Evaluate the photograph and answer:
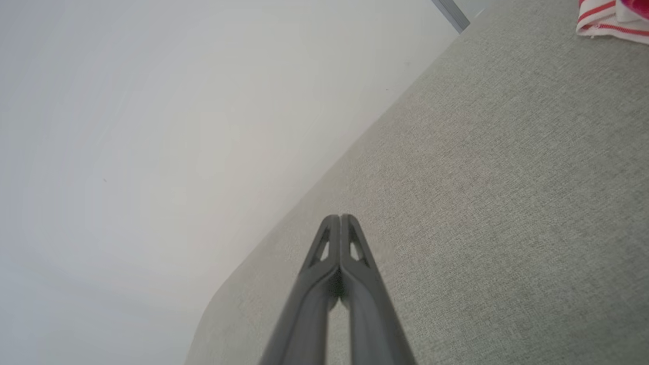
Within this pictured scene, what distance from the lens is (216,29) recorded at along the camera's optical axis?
531 mm

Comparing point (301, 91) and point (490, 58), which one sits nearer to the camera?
point (490, 58)

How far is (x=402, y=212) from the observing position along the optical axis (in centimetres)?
25.7

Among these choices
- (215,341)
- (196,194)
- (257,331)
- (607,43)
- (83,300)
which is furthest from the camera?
(83,300)

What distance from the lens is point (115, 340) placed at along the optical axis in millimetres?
821

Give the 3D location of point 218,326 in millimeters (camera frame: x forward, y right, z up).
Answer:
(543, -191, -261)

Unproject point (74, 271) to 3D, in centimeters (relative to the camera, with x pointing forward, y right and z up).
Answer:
(87.8, -74.1, -26.5)

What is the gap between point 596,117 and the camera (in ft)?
0.530

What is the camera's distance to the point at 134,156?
0.644 metres

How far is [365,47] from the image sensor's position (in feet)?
1.827

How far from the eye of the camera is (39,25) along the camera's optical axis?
1.632ft

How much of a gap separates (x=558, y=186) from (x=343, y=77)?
490 millimetres

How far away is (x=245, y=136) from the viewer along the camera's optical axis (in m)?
0.623

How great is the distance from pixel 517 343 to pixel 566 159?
0.354 ft

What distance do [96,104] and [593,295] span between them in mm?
779

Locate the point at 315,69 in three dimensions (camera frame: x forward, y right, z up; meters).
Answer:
(0.580, -0.017, 0.228)

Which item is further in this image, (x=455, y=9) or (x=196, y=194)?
(x=196, y=194)

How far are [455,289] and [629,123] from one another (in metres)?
0.136

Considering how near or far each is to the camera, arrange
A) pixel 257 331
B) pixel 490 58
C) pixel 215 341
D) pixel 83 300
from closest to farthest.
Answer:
pixel 490 58
pixel 257 331
pixel 215 341
pixel 83 300

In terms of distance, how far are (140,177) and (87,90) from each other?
0.197 metres

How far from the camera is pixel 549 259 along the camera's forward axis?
0.151 metres

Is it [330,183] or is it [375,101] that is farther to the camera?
[375,101]

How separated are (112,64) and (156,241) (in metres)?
0.395
